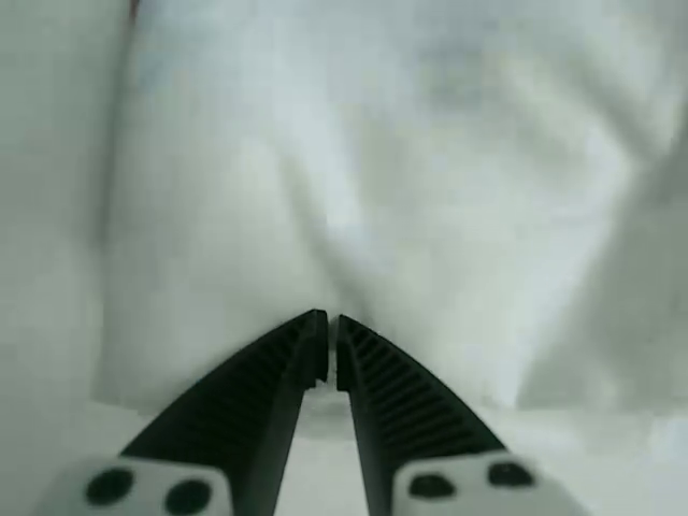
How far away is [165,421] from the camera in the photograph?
0.090 m

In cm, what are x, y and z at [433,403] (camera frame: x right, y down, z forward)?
(1.6, 3.0, 9.9)

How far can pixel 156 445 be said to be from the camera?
0.279 feet

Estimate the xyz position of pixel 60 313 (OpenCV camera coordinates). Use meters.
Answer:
(-0.109, 0.020, 0.181)

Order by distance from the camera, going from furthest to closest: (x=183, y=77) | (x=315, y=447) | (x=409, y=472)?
(x=315, y=447), (x=183, y=77), (x=409, y=472)

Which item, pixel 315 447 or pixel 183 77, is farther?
pixel 315 447

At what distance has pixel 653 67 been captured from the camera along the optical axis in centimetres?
17.8

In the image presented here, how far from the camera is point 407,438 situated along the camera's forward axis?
0.294 feet

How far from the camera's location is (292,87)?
0.512ft

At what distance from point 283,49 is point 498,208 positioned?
3.53 inches

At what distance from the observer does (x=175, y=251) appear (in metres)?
0.157

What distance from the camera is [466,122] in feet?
0.538

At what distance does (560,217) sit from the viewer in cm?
17.1

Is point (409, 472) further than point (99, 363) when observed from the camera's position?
No

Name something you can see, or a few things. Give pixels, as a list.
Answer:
- white shirt (376, 173)

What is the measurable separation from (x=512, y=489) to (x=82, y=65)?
0.183 metres

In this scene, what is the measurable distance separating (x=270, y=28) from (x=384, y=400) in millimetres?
126

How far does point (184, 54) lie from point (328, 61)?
0.158 ft
